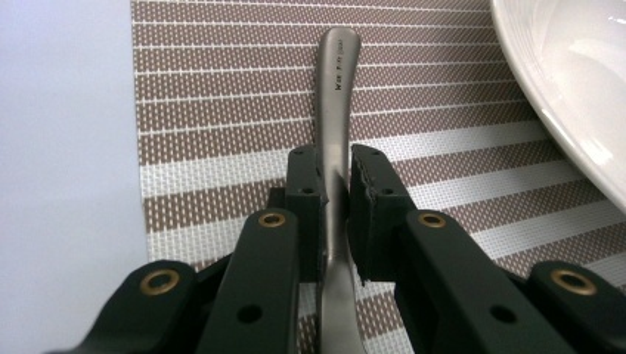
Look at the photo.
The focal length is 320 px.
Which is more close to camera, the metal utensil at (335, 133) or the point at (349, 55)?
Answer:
the metal utensil at (335, 133)
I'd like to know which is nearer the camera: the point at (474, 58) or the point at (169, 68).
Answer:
the point at (169, 68)
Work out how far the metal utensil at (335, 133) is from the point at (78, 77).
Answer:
92 millimeters
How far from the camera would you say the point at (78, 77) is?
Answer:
111 millimeters
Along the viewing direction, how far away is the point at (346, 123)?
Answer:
114 millimeters
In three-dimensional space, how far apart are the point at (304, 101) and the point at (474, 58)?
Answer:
100 millimeters
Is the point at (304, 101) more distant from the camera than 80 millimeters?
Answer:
yes
